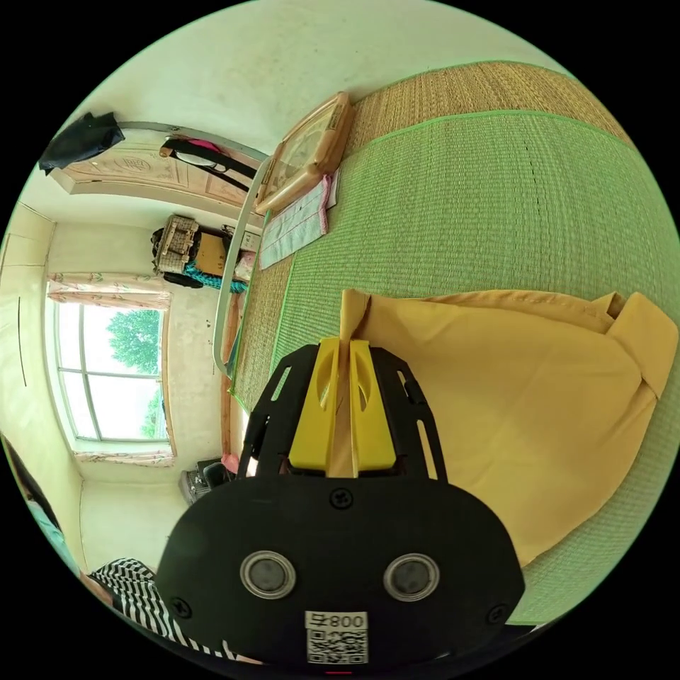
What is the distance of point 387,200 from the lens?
22.7 centimetres

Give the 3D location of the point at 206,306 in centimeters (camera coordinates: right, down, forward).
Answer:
(-154.7, -45.0, 192.5)

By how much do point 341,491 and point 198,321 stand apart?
8.249 feet

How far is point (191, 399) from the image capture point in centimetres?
211.1

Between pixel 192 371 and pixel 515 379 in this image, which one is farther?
pixel 192 371

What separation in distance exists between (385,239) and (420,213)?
0.181 ft

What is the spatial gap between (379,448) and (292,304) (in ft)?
1.164

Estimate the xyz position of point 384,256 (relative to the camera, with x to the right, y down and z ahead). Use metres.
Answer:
(0.052, -0.111, 0.231)

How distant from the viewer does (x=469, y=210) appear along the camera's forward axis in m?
0.152

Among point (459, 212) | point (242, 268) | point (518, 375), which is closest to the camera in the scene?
point (518, 375)

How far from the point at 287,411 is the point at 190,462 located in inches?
143.79

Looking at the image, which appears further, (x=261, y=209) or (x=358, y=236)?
(x=261, y=209)

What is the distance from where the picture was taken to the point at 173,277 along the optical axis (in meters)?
1.433

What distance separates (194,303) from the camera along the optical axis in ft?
5.974

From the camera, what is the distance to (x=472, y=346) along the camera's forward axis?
0.481ft

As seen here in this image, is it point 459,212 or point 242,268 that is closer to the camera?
point 459,212

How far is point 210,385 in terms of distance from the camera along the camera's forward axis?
223.7cm

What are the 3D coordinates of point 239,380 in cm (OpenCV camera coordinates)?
(-32.8, 10.6, 57.5)

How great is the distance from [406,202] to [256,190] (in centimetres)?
55.3

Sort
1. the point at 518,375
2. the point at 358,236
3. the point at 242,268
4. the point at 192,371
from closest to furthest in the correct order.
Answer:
the point at 518,375 → the point at 358,236 → the point at 242,268 → the point at 192,371

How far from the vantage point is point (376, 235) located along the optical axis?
24.1 centimetres

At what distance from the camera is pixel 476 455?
0.443 feet

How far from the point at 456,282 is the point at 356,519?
19.7cm
